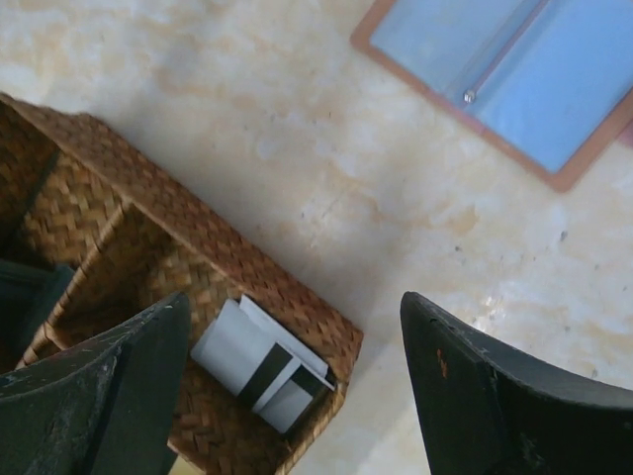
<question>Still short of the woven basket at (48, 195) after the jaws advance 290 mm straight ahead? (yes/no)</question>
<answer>no</answer>
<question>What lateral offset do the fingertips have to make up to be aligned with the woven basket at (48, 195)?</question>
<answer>left by 191 mm</answer>
